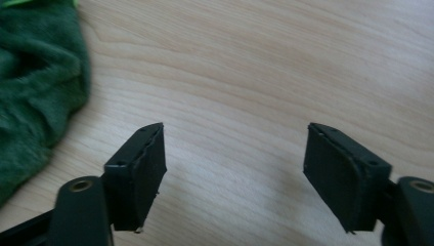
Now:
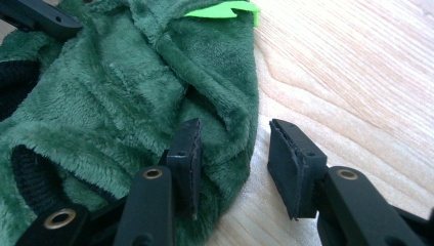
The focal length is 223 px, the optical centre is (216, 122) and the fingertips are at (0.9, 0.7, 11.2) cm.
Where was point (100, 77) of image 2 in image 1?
out of view
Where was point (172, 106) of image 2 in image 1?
[5, 73]
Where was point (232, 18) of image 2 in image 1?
[51, 2]
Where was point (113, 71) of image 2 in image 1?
out of view
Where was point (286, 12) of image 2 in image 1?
out of view
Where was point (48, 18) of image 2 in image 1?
out of view
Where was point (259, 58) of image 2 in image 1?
[88, 30]
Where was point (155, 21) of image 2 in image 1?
out of view
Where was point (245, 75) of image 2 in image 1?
[71, 40]
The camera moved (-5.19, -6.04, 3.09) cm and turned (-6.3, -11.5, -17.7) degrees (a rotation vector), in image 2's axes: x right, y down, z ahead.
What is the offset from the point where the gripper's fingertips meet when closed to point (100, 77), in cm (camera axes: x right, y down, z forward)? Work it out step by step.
In image 1: out of view, so can't triangulate
Depth ≈ 10.2 cm
Right of the camera = (x − centre x) × depth / focal length = (100 − 216) × 10.2 / 223 = -5.3 cm
Down from the camera = (y − centre y) × depth / focal length = (77 − 122) × 10.2 / 223 = -2.1 cm
Offset = (right, down, depth) − fingertips = (-5.3, -2.1, 10.2) − (0.9, 0.7, 11.2) = (-6.2, -2.8, -1.0) cm
Would closing now pinch that exact spot? no
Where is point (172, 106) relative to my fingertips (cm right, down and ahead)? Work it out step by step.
In image 1: (5, 73)
Lens distortion: small
Without the rotation = (5, 73) rotated by (6.3, 11.5, 17.7) degrees = (95, 6)
Disparity in y = 6 − 106 = -100 px
Pixels from centre = 6 − 122 = -116 px
Depth = (focal length × move down − pixels from centre × move ahead) / disparity = (223 × (-6.04) − (-116) × 3.09) / (-100) = (-1346.92 − (-358.44)) / (-100) = -988.48 / (-100) = 9.9 cm
Right of the camera = (x − centre x) × depth / focal length = (172 − 216) × 9.9 / 223 = -2.0 cm
Down from the camera = (y − centre y) × depth / focal length = (106 − 122) × 9.9 / 223 = -0.7 cm
Offset = (right, down, depth) − fingertips = (-2.0, -0.7, 9.9) − (0.9, 0.7, 11.2) = (-2.9, -1.4, -1.3) cm
Would closing now pinch that exact spot? maybe
